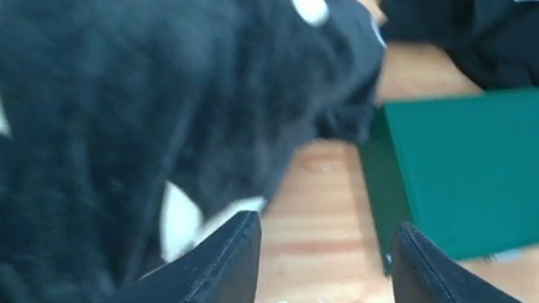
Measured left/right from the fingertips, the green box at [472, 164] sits 14.3 cm right.
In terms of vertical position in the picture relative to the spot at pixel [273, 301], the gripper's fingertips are further up.
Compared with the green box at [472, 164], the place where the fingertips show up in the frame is lower.
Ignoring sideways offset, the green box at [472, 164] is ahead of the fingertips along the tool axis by 26.3 cm.
